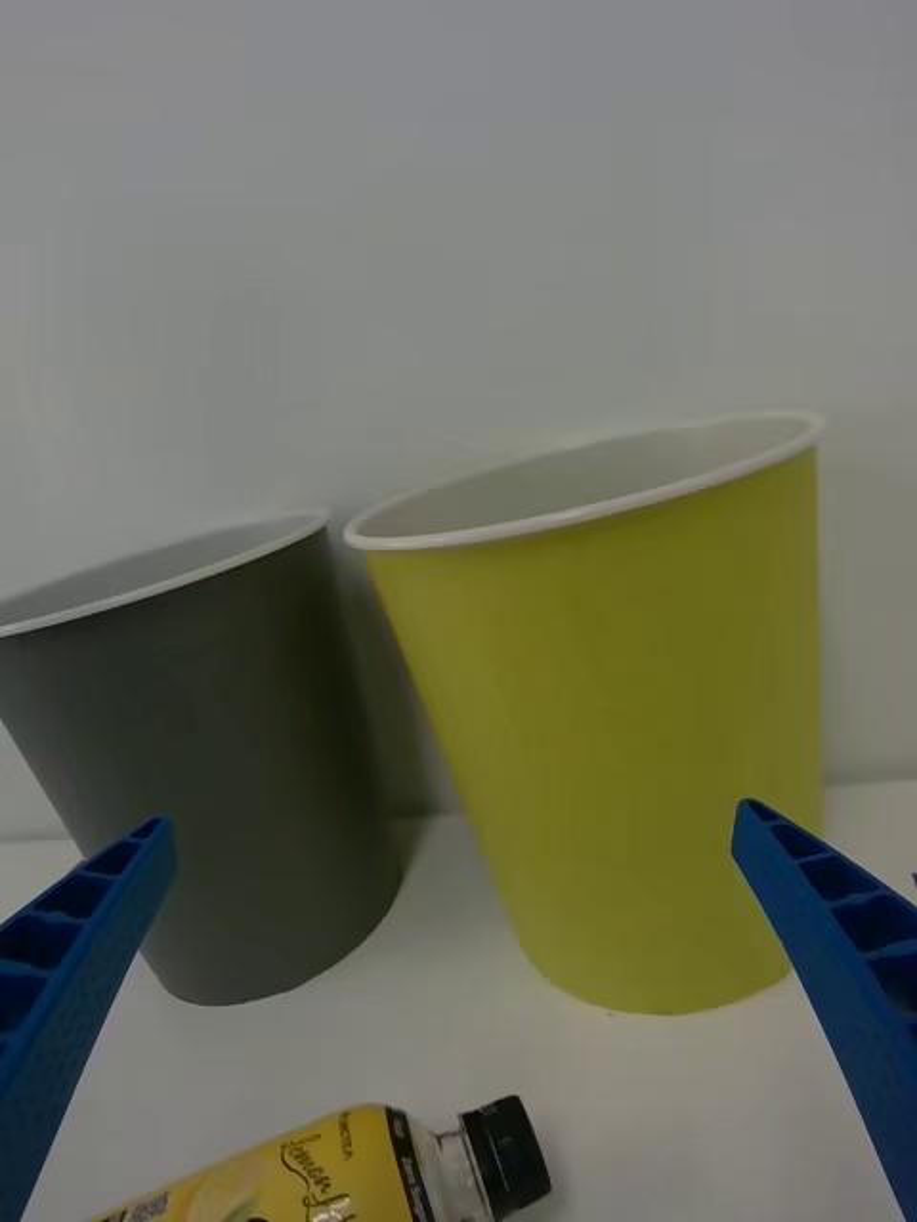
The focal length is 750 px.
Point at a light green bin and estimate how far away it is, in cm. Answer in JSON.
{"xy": [631, 745], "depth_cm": 28.3}
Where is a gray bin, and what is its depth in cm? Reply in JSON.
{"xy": [191, 764], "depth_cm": 35.7}
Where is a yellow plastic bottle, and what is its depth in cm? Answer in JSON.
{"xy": [333, 1169], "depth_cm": 23.1}
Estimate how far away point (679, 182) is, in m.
0.365
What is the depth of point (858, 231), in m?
0.355
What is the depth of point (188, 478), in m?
0.490
